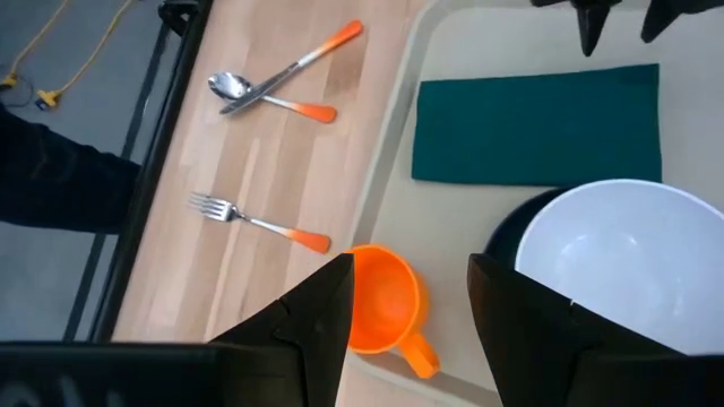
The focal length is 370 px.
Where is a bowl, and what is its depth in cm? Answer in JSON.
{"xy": [622, 247], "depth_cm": 29.3}
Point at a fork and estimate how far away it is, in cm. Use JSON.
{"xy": [215, 208], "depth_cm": 48.5}
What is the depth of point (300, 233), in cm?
43.9
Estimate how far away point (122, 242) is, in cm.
51.2
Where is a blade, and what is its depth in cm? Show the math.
Location: (275, 80)
Edges: (222, 113), (299, 67)
Size in pixels = sqrt((299 - 222)^2 + (113 - 67)^2) = 90 px
True size ≈ 12.9 cm
Distance from the camera = focal length * true size / size in pixels = 370 * 12.9 / 90 = 53.0 cm
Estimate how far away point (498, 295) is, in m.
0.083
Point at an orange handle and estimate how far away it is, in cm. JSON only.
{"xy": [419, 352], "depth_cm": 30.3}
